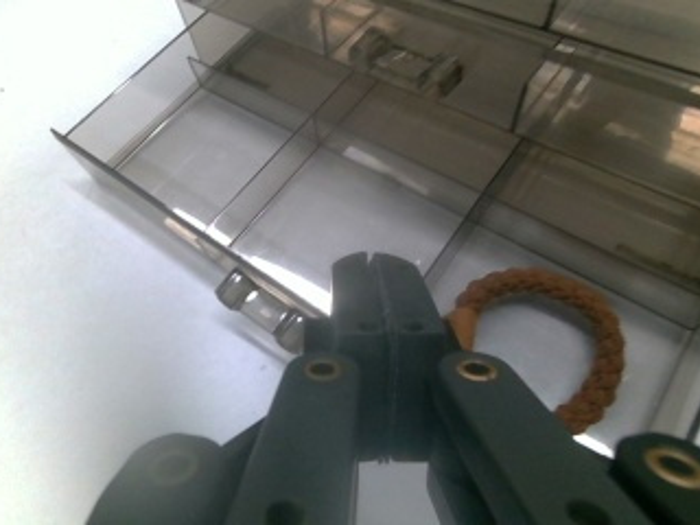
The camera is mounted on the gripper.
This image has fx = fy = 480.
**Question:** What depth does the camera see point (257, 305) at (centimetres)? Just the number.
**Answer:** 14.7

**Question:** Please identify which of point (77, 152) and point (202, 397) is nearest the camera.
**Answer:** point (202, 397)

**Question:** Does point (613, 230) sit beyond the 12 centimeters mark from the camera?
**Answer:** Yep.

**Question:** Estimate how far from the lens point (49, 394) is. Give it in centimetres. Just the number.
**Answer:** 15.6

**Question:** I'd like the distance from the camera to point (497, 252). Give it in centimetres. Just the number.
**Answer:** 16.9

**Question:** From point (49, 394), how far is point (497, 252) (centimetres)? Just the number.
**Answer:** 16.2

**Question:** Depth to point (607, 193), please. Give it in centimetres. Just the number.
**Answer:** 17.6

